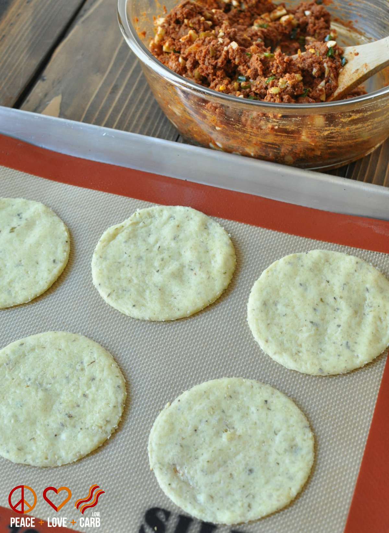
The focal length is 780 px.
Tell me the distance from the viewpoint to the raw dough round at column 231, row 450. About 46.2 centimetres.
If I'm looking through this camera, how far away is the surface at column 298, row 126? About 50.9 centimetres.
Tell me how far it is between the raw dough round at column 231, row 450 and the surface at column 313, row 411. About 5.5 centimetres.
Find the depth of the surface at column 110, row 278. About 52.0 centimetres.
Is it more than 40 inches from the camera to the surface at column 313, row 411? No.
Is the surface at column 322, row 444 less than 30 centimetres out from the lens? No.
